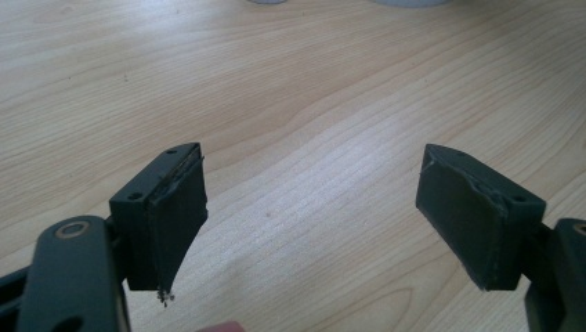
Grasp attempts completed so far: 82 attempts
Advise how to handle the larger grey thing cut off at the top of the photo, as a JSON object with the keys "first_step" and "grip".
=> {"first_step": "move the camera to see all of it", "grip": "close gently once its full shape is known"}
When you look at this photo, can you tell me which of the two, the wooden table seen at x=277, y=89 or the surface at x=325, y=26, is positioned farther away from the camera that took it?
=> The surface at x=325, y=26
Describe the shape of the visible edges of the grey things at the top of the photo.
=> Rounded, curved edges
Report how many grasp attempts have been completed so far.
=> 82 attempts have been completed so far.
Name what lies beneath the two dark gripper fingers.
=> A wooden tabletop
